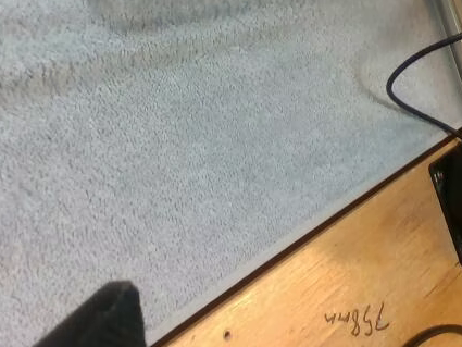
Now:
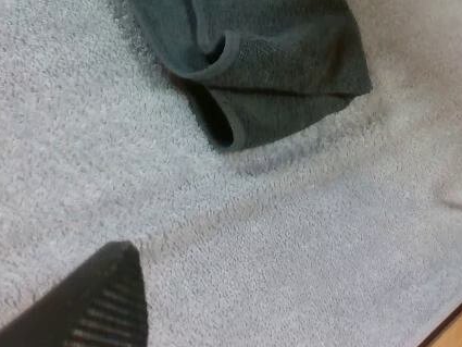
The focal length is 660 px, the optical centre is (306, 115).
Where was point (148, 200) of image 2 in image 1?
[57, 28]
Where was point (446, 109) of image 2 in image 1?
[382, 0]
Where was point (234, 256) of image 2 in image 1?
[147, 103]
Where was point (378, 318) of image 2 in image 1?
[289, 189]
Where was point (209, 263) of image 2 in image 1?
[119, 106]
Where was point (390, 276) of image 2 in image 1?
[306, 152]
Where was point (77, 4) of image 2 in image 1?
out of view
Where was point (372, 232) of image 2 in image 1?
[293, 106]
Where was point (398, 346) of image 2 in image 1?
[304, 218]
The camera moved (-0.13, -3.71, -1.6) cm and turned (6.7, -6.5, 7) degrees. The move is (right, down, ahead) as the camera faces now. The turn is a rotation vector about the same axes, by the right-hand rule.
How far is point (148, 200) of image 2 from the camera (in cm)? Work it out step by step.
Match in image 1: (57, 28)
Lens distortion: small
With the camera's turn undone = (57, 28) rotated by (-6.7, 6.5, -7) degrees = (137, 132)
Parallax in y = 132 - 200 = -68 px
Pixels from centre = 132 - 115 = 17 px
Depth = (focal length * move down - pixels from centre * move ahead) / parallax = (660 * (-3.71) - 17 * (-1.6)) / (-68) = (-2448.6 - (-27.2)) / (-68) = -2421.4 / (-68) = 35.6 cm
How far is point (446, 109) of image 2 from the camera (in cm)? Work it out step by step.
Match in image 1: (382, 0)
Lens distortion: small
With the camera's turn undone = (382, 0) rotated by (-6.7, 6.5, -7) degrees = (447, 64)
Parallax in y = 64 - 109 = -45 px
Pixels from centre = 64 - 115 = -51 px
Depth = (focal length * move down - pixels from centre * move ahead) / parallax = (660 * (-3.71) - (-51) * (-1.6)) / (-45) = (-2448.6 - 81.6) / (-45) = -2530.2 / (-45) = 56.2 cm
